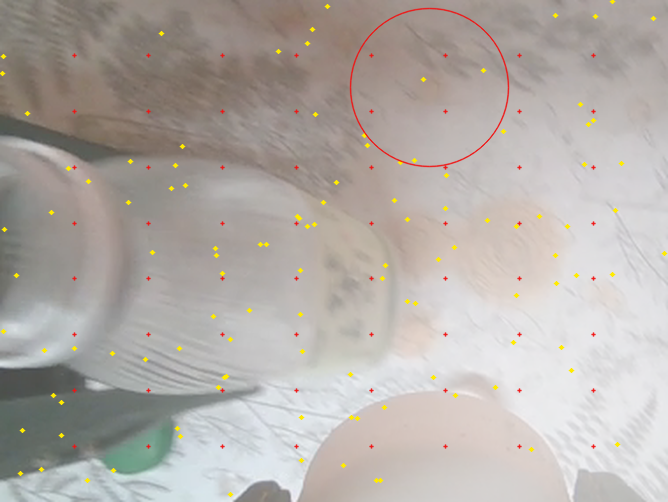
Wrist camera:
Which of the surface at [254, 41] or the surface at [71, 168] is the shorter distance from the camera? The surface at [71, 168]
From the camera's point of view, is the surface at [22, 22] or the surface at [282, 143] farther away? The surface at [22, 22]
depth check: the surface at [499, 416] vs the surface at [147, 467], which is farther The surface at [147, 467]
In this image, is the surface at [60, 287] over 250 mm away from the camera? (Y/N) N
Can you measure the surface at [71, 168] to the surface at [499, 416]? 84 mm
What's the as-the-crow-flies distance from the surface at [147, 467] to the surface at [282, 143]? 165 mm
